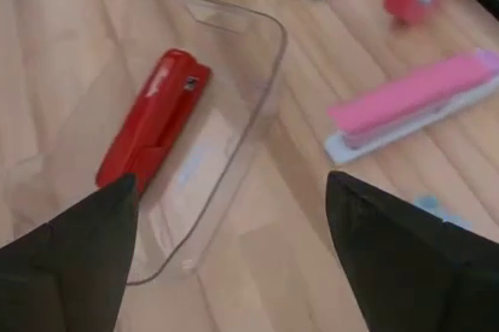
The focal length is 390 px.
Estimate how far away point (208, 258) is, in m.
0.37
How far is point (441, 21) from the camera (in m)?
0.42
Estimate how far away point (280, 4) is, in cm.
48.7
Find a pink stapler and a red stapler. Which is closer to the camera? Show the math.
Pink stapler: pixel (416, 100), depth ~ 32.2 cm
Red stapler: pixel (156, 120), depth ~ 39.6 cm
Depths: 32.2 < 39.6
Answer: pink stapler
